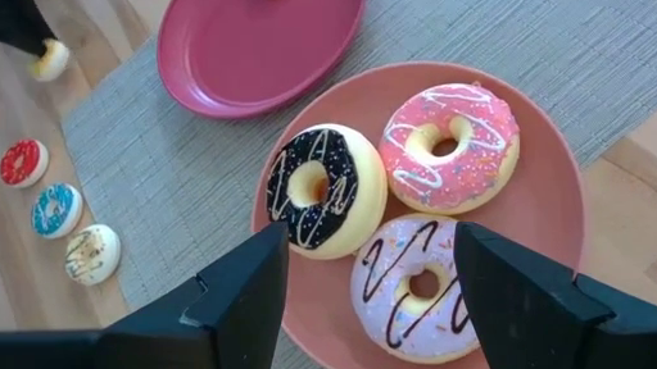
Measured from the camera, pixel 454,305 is 21.3 centimetres away.
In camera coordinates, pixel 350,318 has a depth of 25.0 centimetres.
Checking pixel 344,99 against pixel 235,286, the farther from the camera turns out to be pixel 344,99.
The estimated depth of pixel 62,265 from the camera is 37.1 centimetres.
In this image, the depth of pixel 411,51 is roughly 30.8 centimetres.
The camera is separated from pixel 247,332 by 7.3 centimetres.
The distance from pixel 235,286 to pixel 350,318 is 19.2 centimetres.
